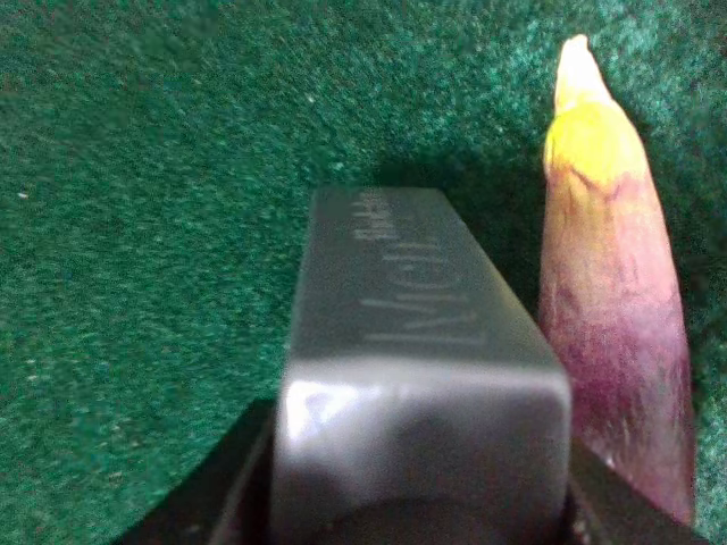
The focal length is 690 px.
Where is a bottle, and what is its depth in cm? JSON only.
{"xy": [418, 341], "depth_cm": 8.5}
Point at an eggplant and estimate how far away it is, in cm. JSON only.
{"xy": [615, 328], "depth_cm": 15.0}
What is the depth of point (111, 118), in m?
0.17
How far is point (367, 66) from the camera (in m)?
0.17
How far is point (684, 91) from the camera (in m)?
0.17
